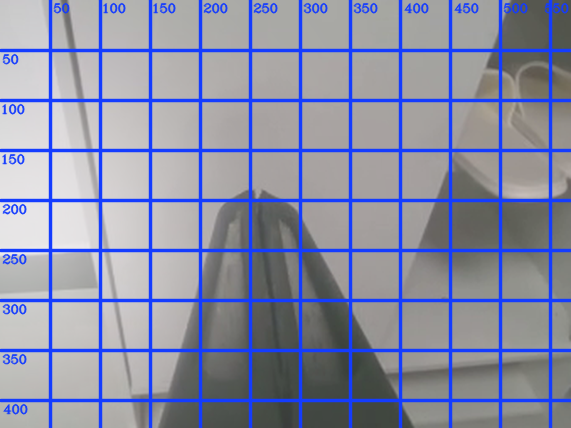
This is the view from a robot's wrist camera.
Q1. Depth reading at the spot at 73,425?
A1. 24.6 inches.

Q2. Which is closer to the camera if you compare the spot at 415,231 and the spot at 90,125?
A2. The spot at 90,125.

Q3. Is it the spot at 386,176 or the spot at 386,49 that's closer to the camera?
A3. The spot at 386,49.

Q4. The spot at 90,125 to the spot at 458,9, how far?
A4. 8.4 inches.

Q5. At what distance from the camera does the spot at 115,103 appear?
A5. 11.9 inches.

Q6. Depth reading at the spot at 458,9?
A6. 12.5 inches.

